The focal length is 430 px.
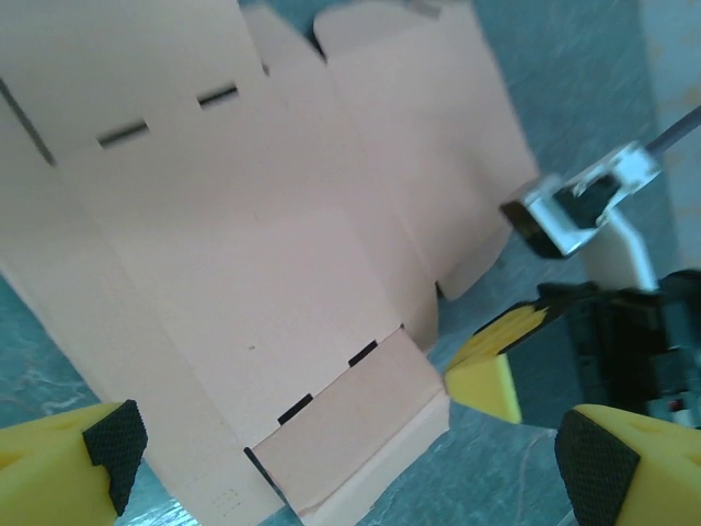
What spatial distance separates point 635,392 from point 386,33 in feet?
0.838

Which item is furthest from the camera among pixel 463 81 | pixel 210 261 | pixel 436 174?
pixel 463 81

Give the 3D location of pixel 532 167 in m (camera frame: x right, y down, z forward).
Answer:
(0.163, -0.084, 0.373)

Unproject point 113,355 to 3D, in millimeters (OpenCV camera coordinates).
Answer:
(-97, 38, 180)

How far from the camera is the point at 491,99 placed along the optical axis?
34.6 centimetres

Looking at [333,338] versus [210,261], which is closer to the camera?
[210,261]

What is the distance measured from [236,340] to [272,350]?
0.063ft

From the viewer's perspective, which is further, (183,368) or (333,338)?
(333,338)

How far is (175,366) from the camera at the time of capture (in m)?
0.183

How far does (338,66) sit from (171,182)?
0.132 m

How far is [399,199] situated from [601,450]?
8.70 inches

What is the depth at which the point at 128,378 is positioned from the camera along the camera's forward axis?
0.179 m

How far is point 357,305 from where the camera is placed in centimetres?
24.5

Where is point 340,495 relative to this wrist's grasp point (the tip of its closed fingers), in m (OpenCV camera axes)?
(-0.004, 0.078, 0.115)

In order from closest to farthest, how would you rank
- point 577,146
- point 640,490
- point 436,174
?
1. point 640,490
2. point 436,174
3. point 577,146

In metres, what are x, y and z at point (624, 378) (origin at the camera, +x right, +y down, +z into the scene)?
(0.133, 0.055, 0.203)

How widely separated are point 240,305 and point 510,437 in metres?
0.249

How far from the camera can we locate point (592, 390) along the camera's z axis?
20.7 centimetres

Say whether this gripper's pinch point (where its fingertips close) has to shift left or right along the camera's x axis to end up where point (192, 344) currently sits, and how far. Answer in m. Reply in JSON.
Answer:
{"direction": "left", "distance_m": 0.071}

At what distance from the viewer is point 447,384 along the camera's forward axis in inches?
9.19

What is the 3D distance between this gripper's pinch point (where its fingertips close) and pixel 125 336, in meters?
0.129

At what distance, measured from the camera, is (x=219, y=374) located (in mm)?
192

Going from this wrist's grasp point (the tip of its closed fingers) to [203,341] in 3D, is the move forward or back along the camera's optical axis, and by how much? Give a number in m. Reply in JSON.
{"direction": "forward", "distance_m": 0.105}

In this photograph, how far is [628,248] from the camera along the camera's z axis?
0.686 ft

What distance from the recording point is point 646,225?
1.642ft

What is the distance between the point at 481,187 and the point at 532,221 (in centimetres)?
11.1
